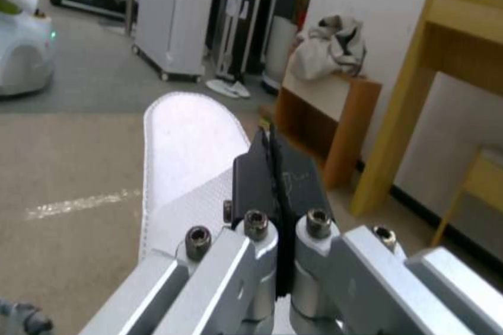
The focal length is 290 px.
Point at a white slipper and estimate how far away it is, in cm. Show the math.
Location: (219, 86)
Edges: (207, 80), (239, 96)
Apparent span = √((239 - 207)² + (96 - 80)²) = 36 px
True span ≈ 26.1 cm
Depth = focal length × true span / apparent span = 290 × 26.1 / 36 = 210.2 cm
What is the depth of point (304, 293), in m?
0.09
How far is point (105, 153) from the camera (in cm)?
114.6
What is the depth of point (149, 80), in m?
1.94
